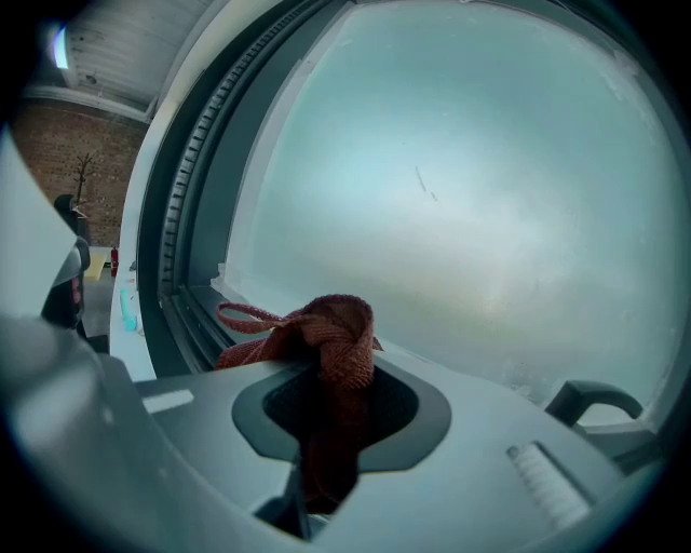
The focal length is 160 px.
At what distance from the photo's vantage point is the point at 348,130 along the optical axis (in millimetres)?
129

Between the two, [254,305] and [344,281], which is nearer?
[344,281]

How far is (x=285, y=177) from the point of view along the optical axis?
0.529 feet

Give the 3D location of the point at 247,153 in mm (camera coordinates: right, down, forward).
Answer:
(-134, -163, 179)

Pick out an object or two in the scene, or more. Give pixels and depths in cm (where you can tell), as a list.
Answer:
- cloth [329,335]: 8.6 cm
- handle [590,403]

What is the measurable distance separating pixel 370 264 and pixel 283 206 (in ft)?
0.369

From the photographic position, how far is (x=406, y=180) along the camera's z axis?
0.110 metres

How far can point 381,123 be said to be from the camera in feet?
0.379

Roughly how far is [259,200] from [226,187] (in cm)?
5.7

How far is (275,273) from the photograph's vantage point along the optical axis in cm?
16.6

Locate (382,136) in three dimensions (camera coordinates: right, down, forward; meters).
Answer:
(0.034, -0.116, 0.116)

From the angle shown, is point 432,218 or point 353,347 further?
point 432,218

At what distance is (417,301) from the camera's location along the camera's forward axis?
0.355 ft

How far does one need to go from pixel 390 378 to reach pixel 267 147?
27.1 cm

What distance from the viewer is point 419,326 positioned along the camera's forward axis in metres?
0.107

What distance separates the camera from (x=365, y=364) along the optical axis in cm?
7.8

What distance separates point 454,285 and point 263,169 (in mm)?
238

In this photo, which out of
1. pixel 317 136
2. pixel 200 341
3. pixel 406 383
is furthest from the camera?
pixel 317 136
